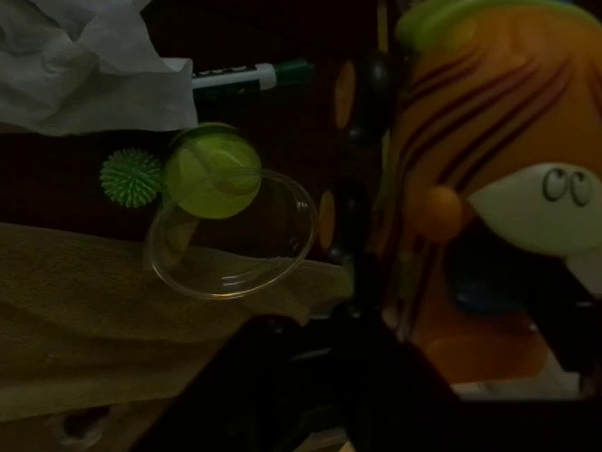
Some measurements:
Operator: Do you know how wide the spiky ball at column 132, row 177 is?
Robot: Approximately 3.8 cm.
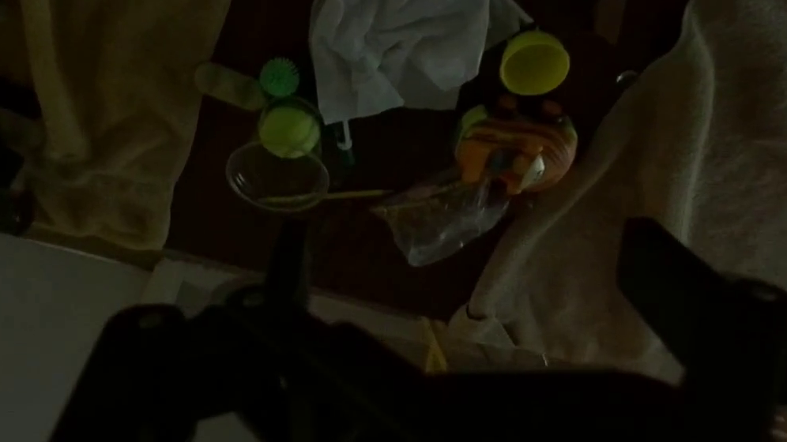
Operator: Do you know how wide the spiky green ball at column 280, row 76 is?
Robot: Approximately 3.9 cm.
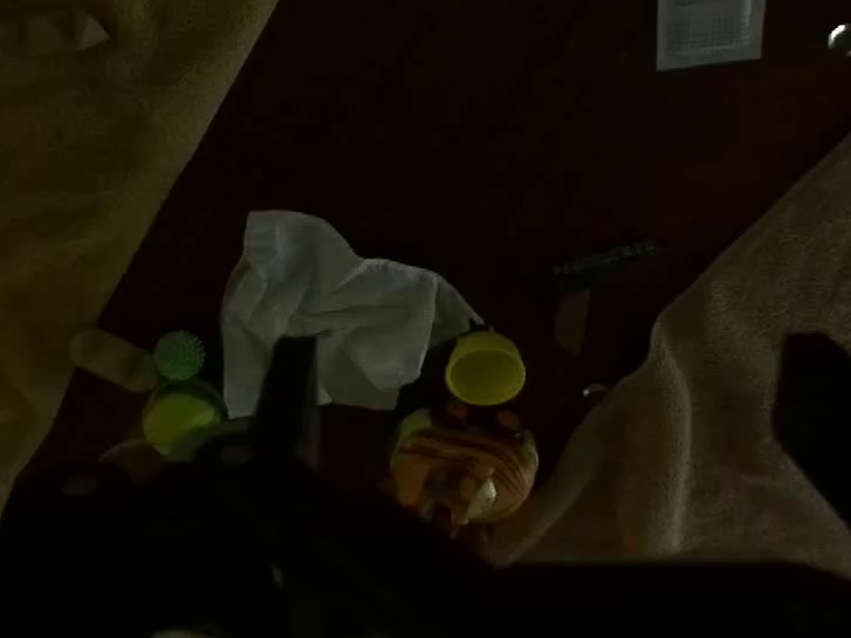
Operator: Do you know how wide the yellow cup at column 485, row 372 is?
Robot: Approximately 6.2 cm.
